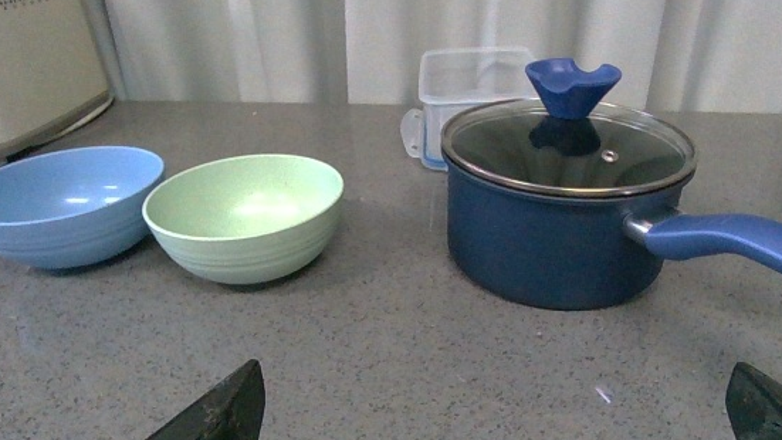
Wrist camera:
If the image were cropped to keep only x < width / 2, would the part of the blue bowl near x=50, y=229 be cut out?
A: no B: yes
A
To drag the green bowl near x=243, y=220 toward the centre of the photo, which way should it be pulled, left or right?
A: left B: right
B
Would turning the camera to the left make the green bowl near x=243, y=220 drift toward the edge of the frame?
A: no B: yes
A
